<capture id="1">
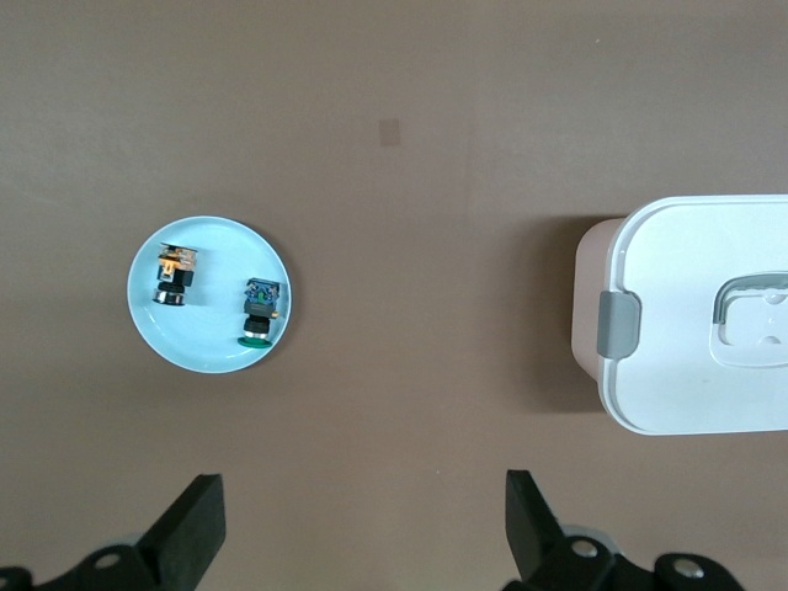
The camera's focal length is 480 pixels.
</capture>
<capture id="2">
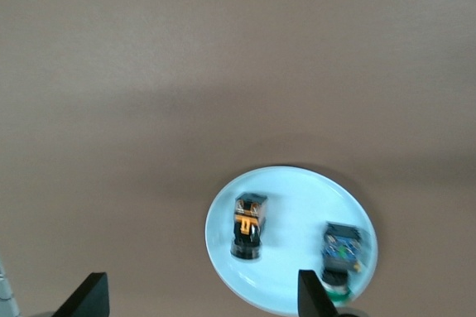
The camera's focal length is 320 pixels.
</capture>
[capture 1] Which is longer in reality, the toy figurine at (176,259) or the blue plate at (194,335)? The blue plate.
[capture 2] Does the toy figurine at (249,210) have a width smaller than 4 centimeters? Yes.
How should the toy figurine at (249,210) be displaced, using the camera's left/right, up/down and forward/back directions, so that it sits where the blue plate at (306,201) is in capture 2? Right 6.3 centimeters, up 0.7 centimeters, forward 1.9 centimeters.
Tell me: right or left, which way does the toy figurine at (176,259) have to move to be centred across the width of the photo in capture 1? Right.
